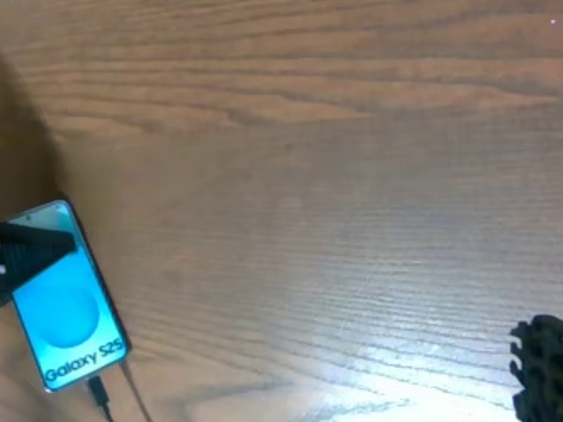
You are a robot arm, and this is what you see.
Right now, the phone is 386 millimetres from the gripper tips.
